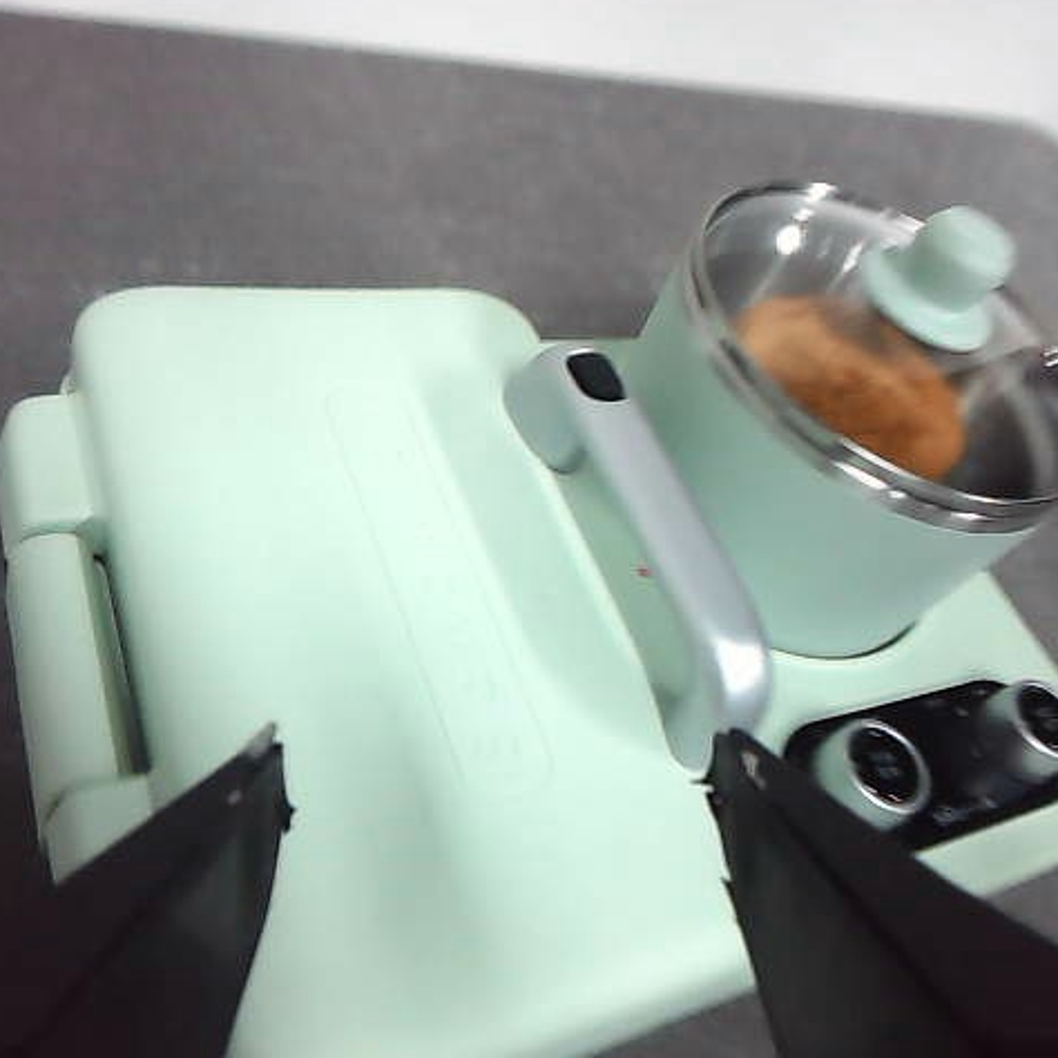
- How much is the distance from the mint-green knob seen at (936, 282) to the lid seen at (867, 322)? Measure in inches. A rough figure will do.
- 1 inch
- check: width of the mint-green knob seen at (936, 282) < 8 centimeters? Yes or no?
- yes
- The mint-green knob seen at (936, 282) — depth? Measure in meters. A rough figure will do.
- 0.33 meters
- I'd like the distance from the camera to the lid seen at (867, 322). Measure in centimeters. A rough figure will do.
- 34 centimeters
